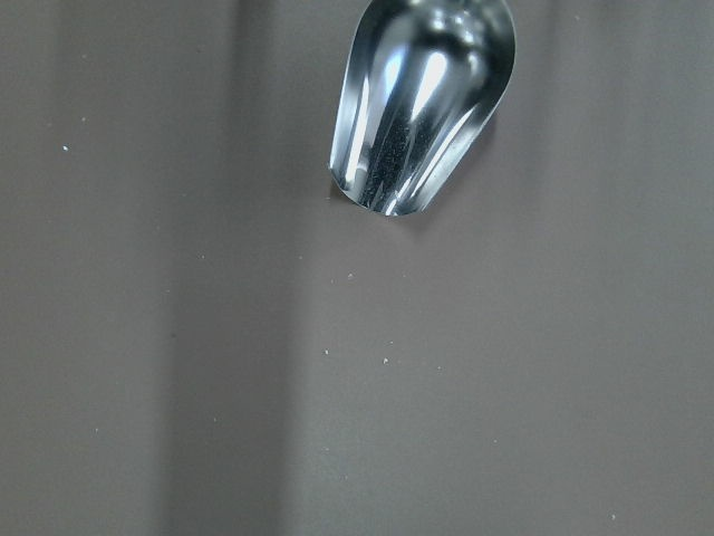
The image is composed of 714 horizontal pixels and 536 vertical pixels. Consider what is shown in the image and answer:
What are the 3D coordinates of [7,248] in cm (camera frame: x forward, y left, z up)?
(35.4, 24.1, 1.2)

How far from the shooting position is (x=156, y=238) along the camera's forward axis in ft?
1.15

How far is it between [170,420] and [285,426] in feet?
0.26

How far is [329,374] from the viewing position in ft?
1.16

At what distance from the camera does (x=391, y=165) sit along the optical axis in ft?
1.08

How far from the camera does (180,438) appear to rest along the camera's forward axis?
0.36 m

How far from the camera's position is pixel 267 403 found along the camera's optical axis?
35.5cm

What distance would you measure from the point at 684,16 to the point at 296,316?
324mm

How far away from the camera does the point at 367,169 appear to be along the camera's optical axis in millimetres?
330

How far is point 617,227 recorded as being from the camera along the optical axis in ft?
1.13

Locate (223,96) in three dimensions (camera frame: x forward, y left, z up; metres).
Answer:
(0.345, 0.090, 0.114)

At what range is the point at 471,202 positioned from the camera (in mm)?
345

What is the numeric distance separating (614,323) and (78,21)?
1.355 ft

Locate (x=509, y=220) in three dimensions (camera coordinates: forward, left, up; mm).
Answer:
(345, -101, 31)

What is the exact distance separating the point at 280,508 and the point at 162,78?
30.4 cm

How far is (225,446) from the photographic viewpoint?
0.36 m

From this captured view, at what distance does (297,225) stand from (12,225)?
0.20m

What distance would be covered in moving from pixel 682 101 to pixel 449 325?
21.3cm
